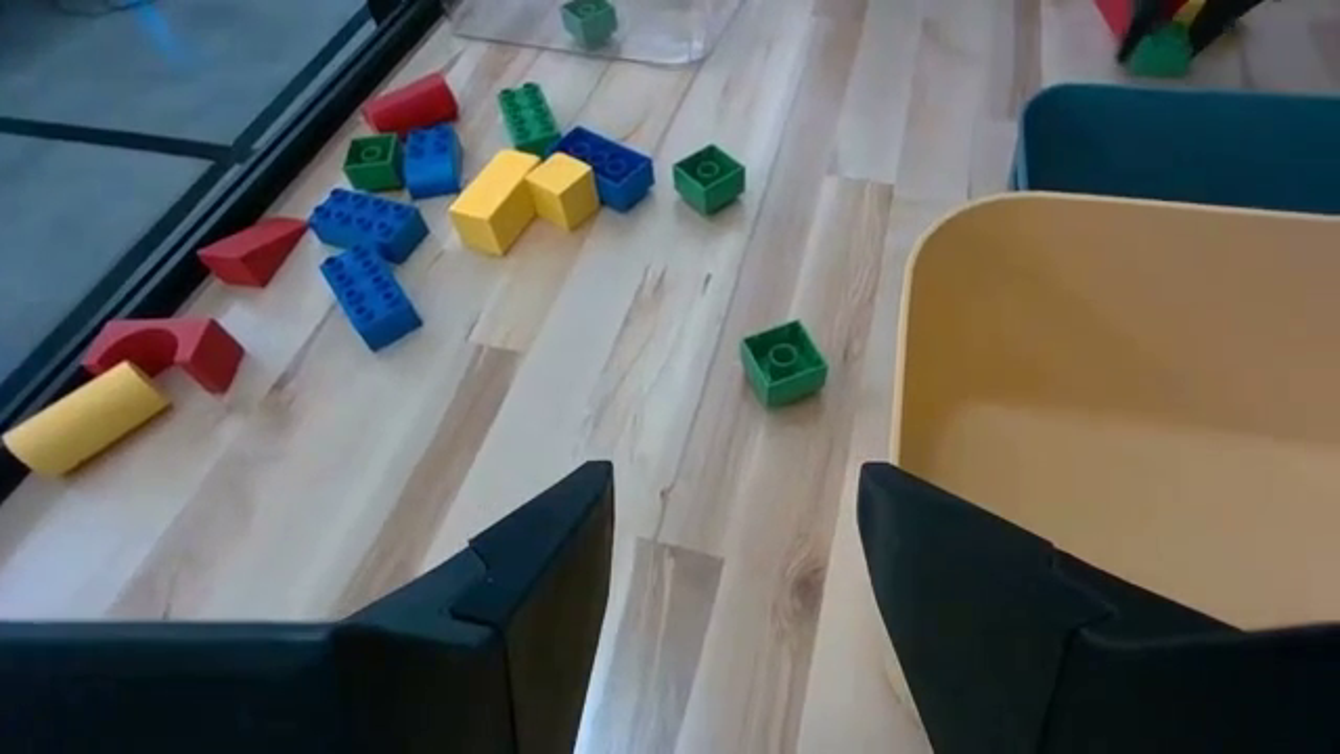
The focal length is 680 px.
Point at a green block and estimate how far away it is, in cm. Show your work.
Position in the image: (779, 355)
Opposite edges: (767, 332), (801, 399)
Apparent span = sqrt((801 - 767)^2 + (399 - 332)^2) = 75 px
True span ≈ 3.7 cm
Distance from the camera = focal length * true span / apparent span = 680 * 3.7 / 75 = 33.5 cm
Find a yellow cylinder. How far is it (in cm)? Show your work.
Position in the image: (80, 426)
Opposite edges: (70, 395), (103, 448)
Apparent span = sqrt((103 - 70)^2 + (448 - 395)^2) = 62 px
True span ≈ 3.0 cm
Distance from the camera = focal length * true span / apparent span = 680 * 3.0 / 62 = 32.9 cm
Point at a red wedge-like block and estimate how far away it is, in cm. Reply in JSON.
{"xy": [243, 258], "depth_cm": 39.5}
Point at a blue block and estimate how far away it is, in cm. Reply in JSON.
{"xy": [620, 166], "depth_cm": 41.9}
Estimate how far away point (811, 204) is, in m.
0.415
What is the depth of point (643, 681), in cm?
26.7
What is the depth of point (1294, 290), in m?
0.240
